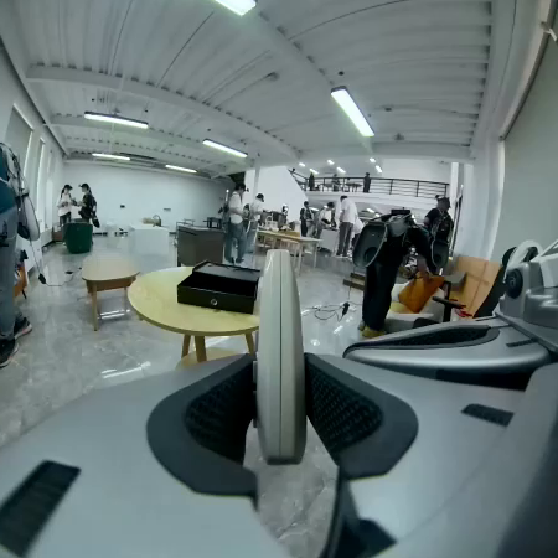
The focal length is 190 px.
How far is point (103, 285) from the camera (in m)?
1.25
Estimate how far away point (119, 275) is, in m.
1.40
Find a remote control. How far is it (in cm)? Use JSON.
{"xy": [280, 358], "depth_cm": 8.9}
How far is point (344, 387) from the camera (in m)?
0.07
